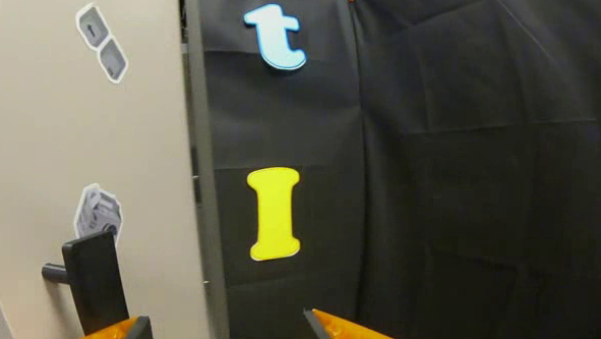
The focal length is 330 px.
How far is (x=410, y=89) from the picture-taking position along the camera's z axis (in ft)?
3.18

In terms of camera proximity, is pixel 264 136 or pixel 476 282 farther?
pixel 264 136

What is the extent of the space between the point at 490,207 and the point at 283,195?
62.8 centimetres

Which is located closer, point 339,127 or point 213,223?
point 213,223

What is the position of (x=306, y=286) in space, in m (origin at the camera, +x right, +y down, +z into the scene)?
(0.038, 0.456, 1.073)

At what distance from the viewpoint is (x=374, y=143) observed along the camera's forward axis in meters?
1.13

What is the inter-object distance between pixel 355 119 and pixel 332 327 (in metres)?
1.09

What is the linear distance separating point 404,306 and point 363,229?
0.35 m

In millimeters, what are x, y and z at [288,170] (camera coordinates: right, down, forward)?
(-38, 4, 1039)

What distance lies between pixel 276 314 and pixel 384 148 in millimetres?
734

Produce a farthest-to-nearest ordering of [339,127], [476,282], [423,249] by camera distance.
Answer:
[339,127], [423,249], [476,282]

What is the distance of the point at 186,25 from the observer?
319 mm

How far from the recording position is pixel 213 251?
13.00 inches

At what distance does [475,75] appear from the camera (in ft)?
2.47

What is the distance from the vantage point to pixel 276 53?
1.02 m

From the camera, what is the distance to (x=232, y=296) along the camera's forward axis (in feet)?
3.11

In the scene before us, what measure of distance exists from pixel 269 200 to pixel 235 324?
48.4 centimetres

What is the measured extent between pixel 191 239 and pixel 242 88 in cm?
76.3

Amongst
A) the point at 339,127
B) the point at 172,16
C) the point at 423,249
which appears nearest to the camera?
the point at 172,16

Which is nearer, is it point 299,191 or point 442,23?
point 442,23

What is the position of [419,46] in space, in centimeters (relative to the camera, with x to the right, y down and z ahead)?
(39.3, -42.1, 90.9)

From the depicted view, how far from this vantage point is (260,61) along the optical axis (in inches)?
39.54

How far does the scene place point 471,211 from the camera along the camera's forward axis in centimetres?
80.2
